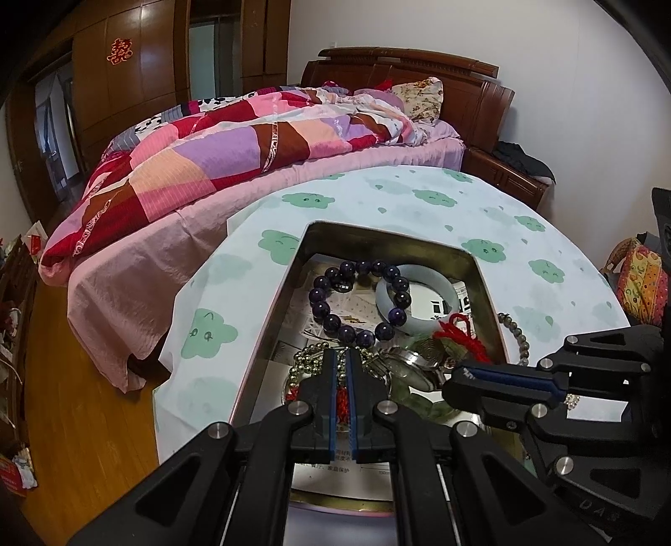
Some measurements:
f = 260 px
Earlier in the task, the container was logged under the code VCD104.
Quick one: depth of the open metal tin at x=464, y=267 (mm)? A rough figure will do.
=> 211mm.
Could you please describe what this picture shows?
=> A black gripper is positioned over an open metal tin of beads and bracelets on a cloud-patterned tablecloth, in a bedroom with a wooden bed behind it.
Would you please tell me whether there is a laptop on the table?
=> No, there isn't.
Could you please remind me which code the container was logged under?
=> The container was logged under the code VCD104.
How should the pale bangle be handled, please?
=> Grip it gently and avoid dropping it.
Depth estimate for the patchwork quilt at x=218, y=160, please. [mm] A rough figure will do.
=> 596mm.
